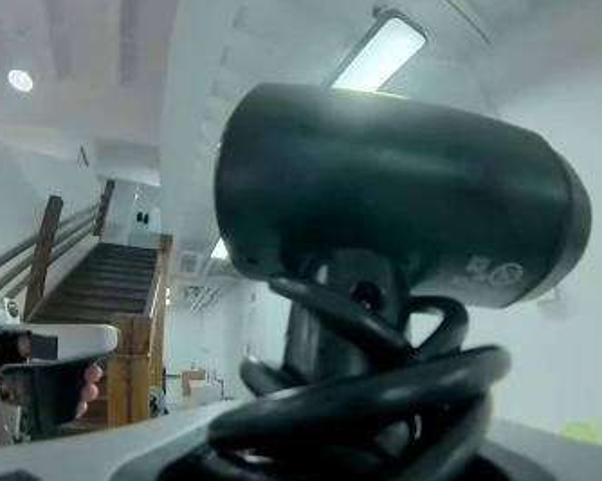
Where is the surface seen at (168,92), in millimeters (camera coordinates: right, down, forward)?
(-750, -835, 1393)

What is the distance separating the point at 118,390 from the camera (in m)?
0.846

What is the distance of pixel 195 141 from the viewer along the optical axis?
1798mm

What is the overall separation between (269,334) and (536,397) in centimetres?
272.2

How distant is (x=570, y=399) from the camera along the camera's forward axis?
22.00 inches

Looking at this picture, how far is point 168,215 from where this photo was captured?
270.8cm

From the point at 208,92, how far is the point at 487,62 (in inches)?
59.17

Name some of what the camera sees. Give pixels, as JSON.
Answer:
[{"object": "coiled black cord", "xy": [357, 426]}]

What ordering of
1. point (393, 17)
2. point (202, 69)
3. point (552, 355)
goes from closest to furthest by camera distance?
point (552, 355) < point (393, 17) < point (202, 69)

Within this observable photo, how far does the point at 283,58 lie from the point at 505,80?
3.723 feet

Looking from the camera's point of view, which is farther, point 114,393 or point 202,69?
point 202,69

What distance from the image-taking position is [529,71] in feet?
2.917

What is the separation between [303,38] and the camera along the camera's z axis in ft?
4.106

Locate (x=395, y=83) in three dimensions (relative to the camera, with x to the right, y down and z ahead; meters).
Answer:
(0.547, -0.958, 1.477)

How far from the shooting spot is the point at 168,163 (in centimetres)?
196.9

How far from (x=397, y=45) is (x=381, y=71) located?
0.133 meters

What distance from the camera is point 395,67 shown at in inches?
39.34
